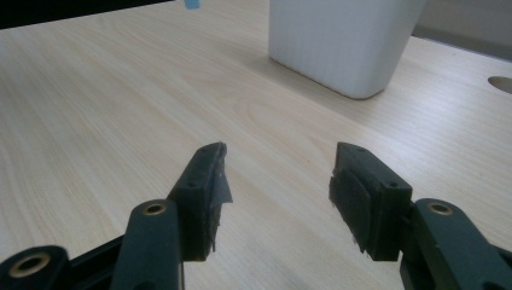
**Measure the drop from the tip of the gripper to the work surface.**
The tips are 6.1 cm up.

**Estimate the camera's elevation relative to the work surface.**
It's 14.0 cm up.

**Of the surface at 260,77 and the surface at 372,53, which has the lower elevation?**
The surface at 260,77 is lower.

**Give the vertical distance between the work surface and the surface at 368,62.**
It's 4.2 cm up.

